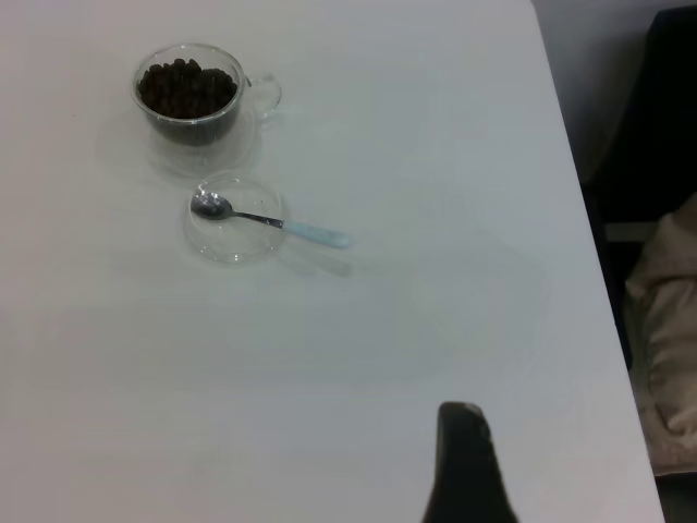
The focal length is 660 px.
Operator: i need the depth for point <517, 393>
(in mm) Roughly is fine. Tell me briefly.
Robot: 489 millimetres or so.
Operator: Distance of point <406, 331> from the lens? (in mm) Roughly is fine. Tell me briefly.
Robot: Looks like 509 millimetres.
Operator: What's the range from the camera to point <56, 93>? (in mm) Roughly is fine. Tell me briefly.
Robot: Roughly 606 millimetres.
Operator: depth of point <234, 306>
(in mm) Roughly is fine. Tell me briefly.
Robot: It's 510 millimetres away.
Operator: Estimate depth: point <151, 107>. (in mm) Roughly is fine. Tell me briefly.
Robot: About 514 millimetres from the camera.
Operator: i need the depth for point <354, 128>
(in mm) Roughly is fine. Tell me briefly.
Robot: Estimated at 609 millimetres.
Operator: Estimate the distance from the camera to point <163, 316>. (in mm) Roughly is fine. Tell me briefly.
Robot: It's 502 millimetres away.
